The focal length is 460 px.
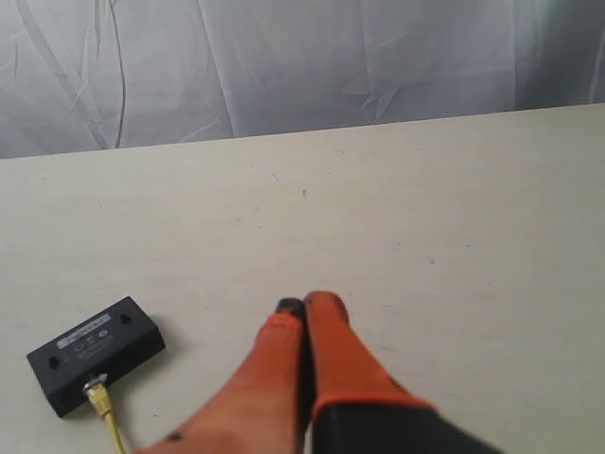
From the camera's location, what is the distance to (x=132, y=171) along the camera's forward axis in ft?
2.182

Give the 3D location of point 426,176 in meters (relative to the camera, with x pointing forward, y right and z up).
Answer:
(0.541, 0.145, 0.037)

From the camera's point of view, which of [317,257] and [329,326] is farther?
[317,257]

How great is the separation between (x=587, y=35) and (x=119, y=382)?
2.479 feet

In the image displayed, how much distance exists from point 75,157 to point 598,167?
71.7cm

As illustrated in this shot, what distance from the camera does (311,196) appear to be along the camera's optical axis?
0.540m

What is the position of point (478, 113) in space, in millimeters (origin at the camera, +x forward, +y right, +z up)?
(773, 293, 157)

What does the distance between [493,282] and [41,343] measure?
38.0 centimetres

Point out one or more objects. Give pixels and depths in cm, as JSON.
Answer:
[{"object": "box", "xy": [95, 354], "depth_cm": 34.4}]

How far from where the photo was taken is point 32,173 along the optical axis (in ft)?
2.325

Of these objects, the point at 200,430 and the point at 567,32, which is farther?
the point at 567,32

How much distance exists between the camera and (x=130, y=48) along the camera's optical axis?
79.4 centimetres

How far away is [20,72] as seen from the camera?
0.843m

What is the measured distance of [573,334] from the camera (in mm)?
330

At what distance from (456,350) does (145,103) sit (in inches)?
27.88

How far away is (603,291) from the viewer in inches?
14.10

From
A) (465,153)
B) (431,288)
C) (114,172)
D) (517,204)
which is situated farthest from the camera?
(114,172)

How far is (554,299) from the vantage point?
35.9cm
